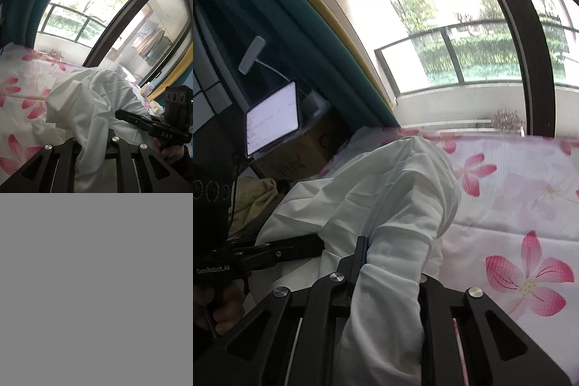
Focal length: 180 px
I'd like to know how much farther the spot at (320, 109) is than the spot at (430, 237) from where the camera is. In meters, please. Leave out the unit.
0.374
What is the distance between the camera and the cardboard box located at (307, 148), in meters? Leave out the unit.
0.429
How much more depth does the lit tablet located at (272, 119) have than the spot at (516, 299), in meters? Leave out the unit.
0.292
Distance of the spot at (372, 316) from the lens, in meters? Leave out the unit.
0.068
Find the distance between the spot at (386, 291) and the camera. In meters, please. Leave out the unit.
0.073
